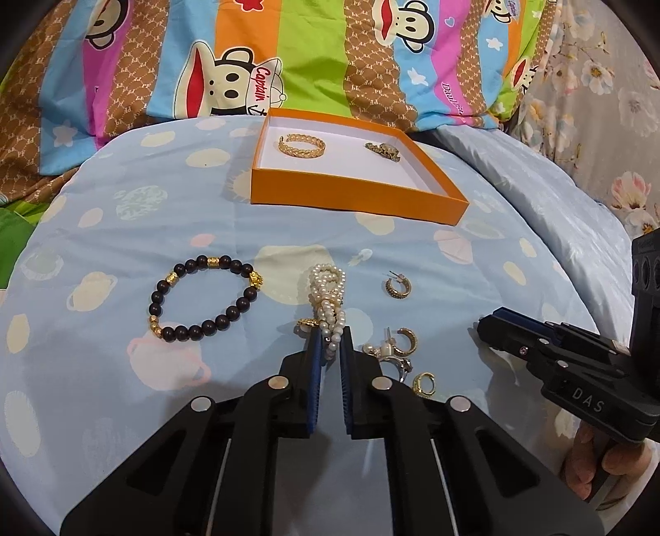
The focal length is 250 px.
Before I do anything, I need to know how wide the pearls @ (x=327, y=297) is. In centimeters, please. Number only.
1.7
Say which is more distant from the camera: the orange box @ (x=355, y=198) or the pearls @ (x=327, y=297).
orange box
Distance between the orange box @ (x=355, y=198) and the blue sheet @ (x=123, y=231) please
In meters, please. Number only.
0.194
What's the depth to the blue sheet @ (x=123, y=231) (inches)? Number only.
5.9
